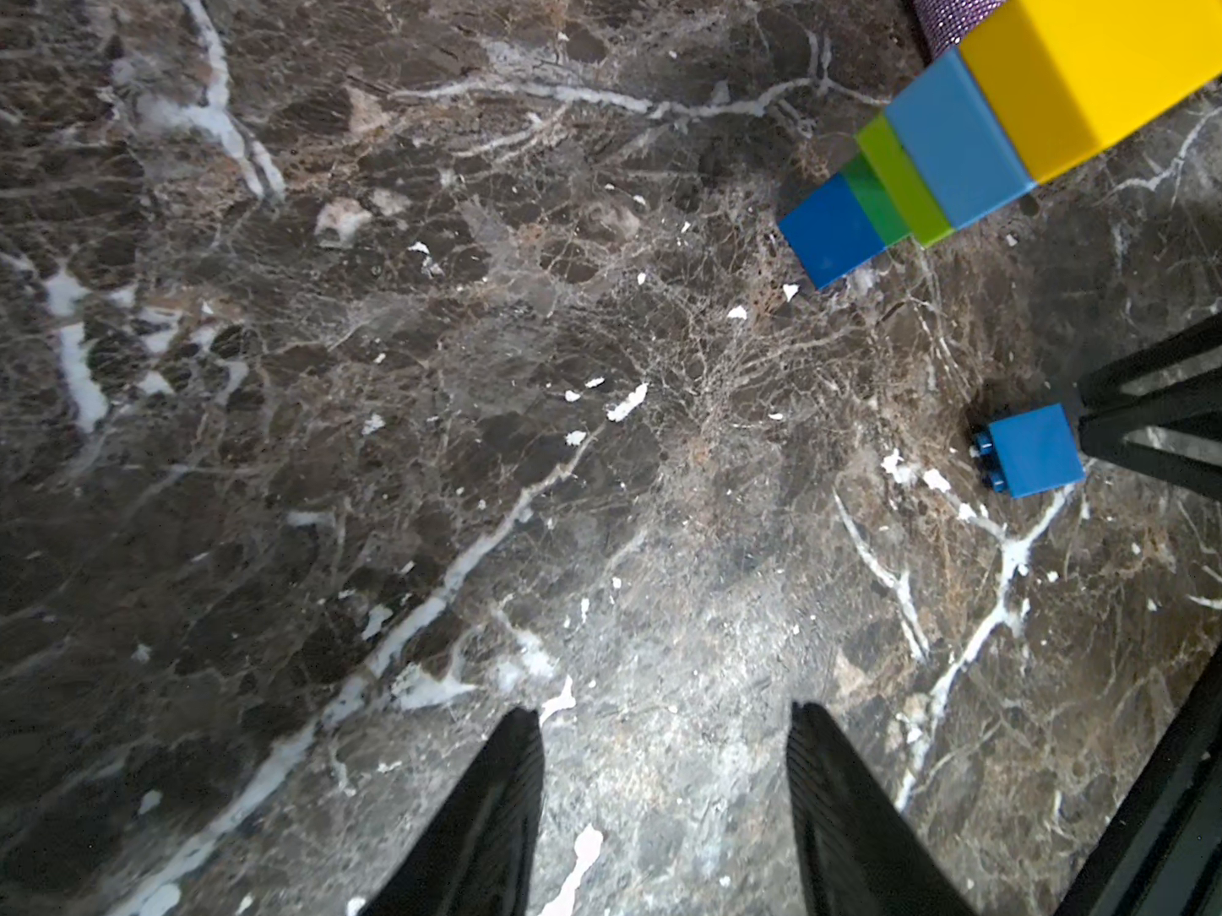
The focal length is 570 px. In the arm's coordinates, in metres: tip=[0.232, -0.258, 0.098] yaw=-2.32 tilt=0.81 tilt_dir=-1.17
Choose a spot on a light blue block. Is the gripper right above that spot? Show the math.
Light blue block: at (943, 121)
Going straight down, the gripper lands at: (544, 656)
Offset right in the image ≈ 0.056 m
Offset up in the image ≈ 0.110 m
Image right, in the arm's axes = (cos(yaw), sin(yaw)) = (cos(-2.32), sin(-2.32)) = (-0.681, -0.732)
Image up, in the arm's axes = (-sin(yaw), cos(yaw)) = (0.732, -0.681)
Move = offset right * image right + offset up * image up = 0.056 * (-0.681, -0.732) + 0.110 * (0.732, -0.681) = (0.042, -0.116) m
New position = tip + move = (0.232, -0.258) + (0.042, -0.116) = (0.274, -0.374) m
Distance to move = sqrt(0.042^2 + (-0.116)^2) = 0.123 m
Lined up (within 0.02 m)? 0.123 >= 0.02, so no
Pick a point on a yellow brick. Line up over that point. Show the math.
Yellow brick: at (1140, 15)
Going straight down, the gripper lands at: (544, 656)
Offset right in the image ≈ 0.067 m
Offset up in the image ≈ 0.110 m
Image right, in the arm's axes = (cos(yaw), sin(yaw)) = (cos(-2.32), sin(-2.32)) = (-0.681, -0.732)
Image up, in the arm's axes = (-sin(yaw), cos(yaw)) = (0.732, -0.681)
Move = offset right * image right + offset up * image up = 0.067 * (-0.681, -0.732) + 0.110 * (0.732, -0.681) = (0.035, -0.124) m
New position = tip + move = (0.232, -0.258) + (0.035, -0.124) = (0.267, -0.382) m
Distance to move = sqrt(0.035^2 + (-0.124)^2) = 0.129 m
Lined up before the move (within 0.02 m)? 0.129 >= 0.02, so no
